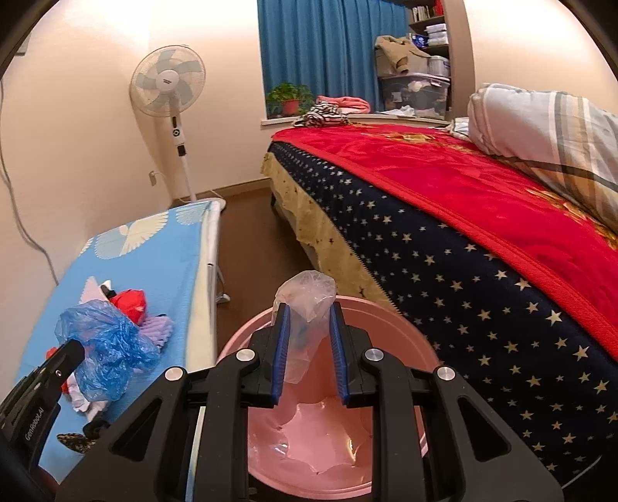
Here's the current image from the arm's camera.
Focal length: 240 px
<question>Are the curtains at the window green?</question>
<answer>No, they're blue.</answer>
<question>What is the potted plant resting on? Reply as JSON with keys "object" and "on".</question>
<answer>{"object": "potted plant", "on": "windowsill"}</answer>
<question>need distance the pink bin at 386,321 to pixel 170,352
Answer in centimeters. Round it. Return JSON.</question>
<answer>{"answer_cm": 27}</answer>
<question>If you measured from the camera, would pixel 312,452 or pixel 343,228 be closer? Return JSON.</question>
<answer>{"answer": "pixel 312,452"}</answer>
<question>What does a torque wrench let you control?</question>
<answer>How tightly a fastener is turned</answer>
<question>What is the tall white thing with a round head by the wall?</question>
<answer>It is a standing fan.</answer>
